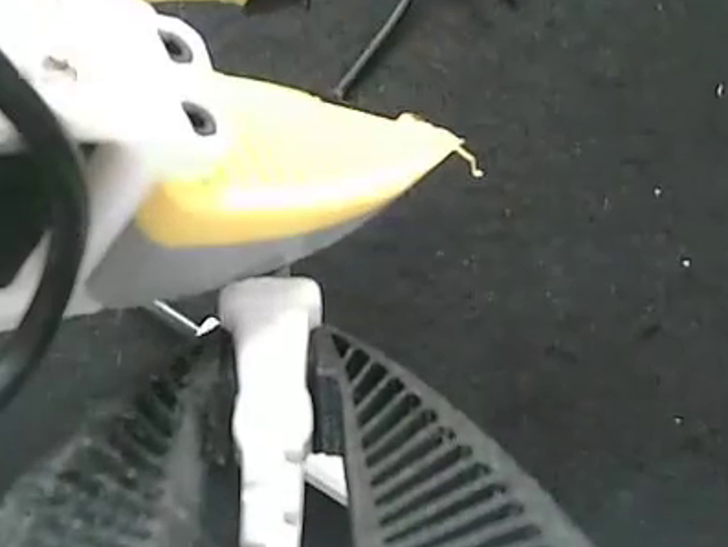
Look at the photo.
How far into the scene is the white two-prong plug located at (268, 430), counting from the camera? About 114 millimeters.
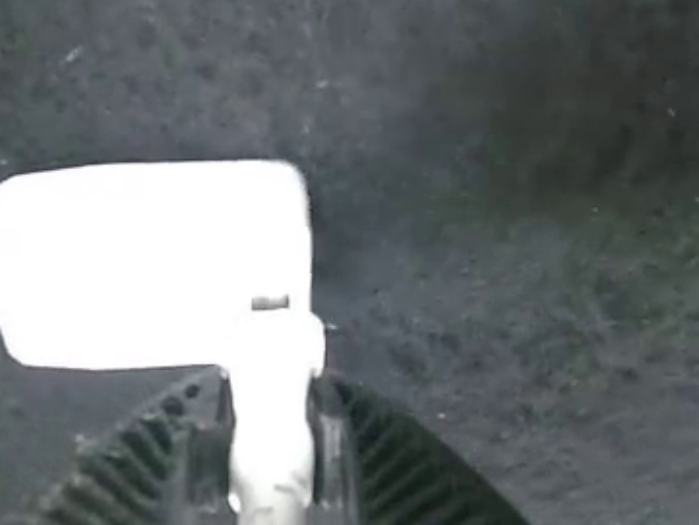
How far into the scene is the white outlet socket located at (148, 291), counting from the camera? About 135 millimeters.
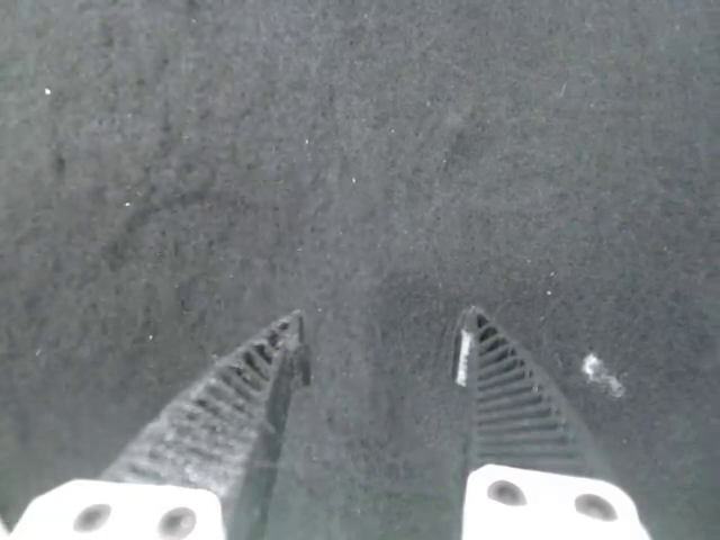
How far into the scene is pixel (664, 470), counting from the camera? About 143 millimeters.
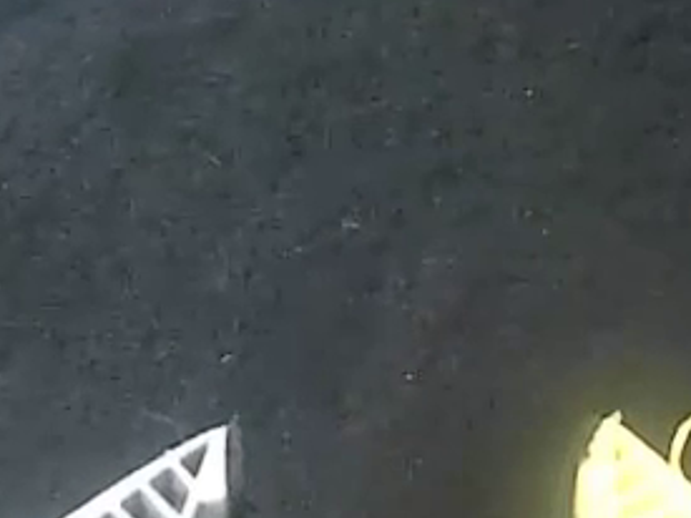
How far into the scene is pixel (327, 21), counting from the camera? About 194 millimeters.
